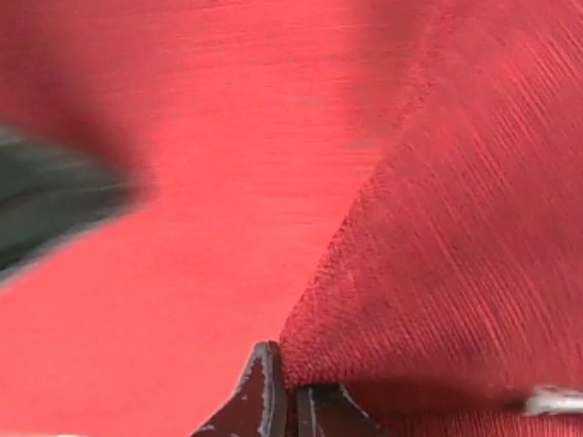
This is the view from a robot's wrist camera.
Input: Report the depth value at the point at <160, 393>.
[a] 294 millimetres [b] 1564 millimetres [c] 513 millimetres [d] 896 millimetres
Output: [a]
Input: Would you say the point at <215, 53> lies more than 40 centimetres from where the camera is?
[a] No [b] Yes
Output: [a]
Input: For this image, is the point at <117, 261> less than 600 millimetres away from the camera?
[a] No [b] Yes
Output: [b]
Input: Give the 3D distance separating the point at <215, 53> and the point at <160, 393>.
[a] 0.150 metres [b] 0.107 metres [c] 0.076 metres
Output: [a]
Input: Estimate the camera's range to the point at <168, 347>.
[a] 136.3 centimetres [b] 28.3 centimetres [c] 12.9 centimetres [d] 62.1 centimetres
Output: [b]
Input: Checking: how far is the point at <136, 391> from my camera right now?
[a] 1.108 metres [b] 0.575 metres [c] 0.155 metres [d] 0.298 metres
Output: [d]
